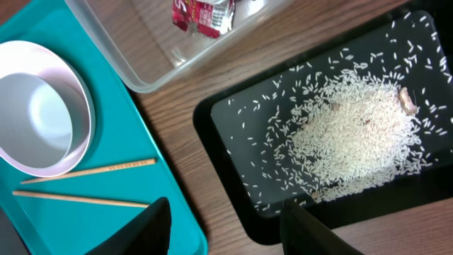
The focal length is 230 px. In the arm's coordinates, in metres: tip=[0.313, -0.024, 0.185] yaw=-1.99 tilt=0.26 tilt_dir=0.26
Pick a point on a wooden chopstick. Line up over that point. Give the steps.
Wooden chopstick: pixel (146, 162)
Where the gripper would land: (250, 120)
Offset right in the image ≈ -0.139 m
Offset up in the image ≈ -0.065 m
Image right, in the arm's axes = (cos(yaw), sin(yaw)) = (cos(-1.99), sin(-1.99)) = (-0.407, -0.913)
Image up, in the arm's axes = (-sin(yaw), cos(yaw)) = (0.913, -0.407)
Move = offset right * image right + offset up * image up = -0.139 * (-0.407, -0.913) + (-0.065) * (0.913, -0.407) = (-0.003, 0.153) m
New position = tip + move = (0.313, -0.024) + (-0.003, 0.153) = (0.310, 0.129) m
Distance to move = sqrt((-0.003)^2 + 0.153^2) = 0.153 m
Already lined up (within 0.02 m)? 0.153 >= 0.02, so no
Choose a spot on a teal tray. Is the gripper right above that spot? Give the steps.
Teal tray: pixel (61, 227)
Where the gripper would land: (250, 120)
Offset right in the image ≈ -0.303 m
Offset up in the image ≈ -0.193 m
Image right, in the arm's axes = (cos(yaw), sin(yaw)) = (cos(-1.99), sin(-1.99)) = (-0.407, -0.913)
Image up, in the arm's axes = (-sin(yaw), cos(yaw)) = (0.913, -0.407)
Move = offset right * image right + offset up * image up = -0.303 * (-0.407, -0.913) + (-0.193) * (0.913, -0.407) = (-0.053, 0.355) m
New position = tip + move = (0.313, -0.024) + (-0.053, 0.355) = (0.260, 0.331) m
Distance to move = sqrt((-0.053)^2 + 0.355^2) = 0.359 m
Lined up (within 0.02 m)? 0.359 >= 0.02, so no
